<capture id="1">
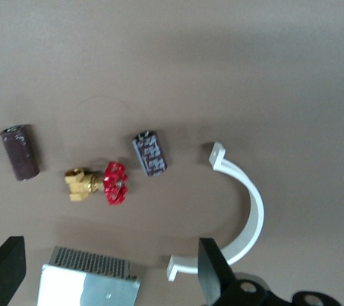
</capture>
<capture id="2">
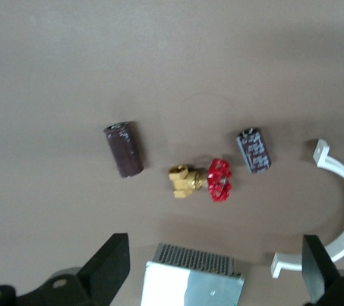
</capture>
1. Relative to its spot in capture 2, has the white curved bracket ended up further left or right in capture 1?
Left
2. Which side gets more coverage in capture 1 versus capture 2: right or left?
Right
